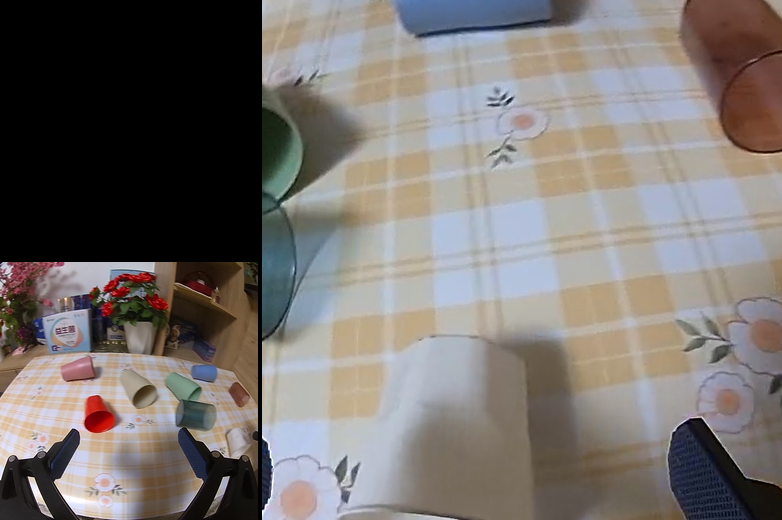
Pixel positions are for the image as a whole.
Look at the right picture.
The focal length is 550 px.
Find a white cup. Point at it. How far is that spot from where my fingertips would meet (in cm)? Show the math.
Where the fingertips would meet: at (469, 443), depth ≈ 12.9 cm
White cup: at (452, 447), depth ≈ 15.7 cm
Ahead = object depth − fingertip depth = 15.7 − 12.9 = 2.8 cm
Right of the fingertips ≈ -0.5 cm
Down from the fingertips ≈ 0.9 cm
Distance = √(ahead² + right² + down²) = √(2.8² + (-0.5)² + 0.9²) = 3.0 cm
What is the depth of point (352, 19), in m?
0.41
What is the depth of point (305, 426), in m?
0.23
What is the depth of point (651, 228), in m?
0.25
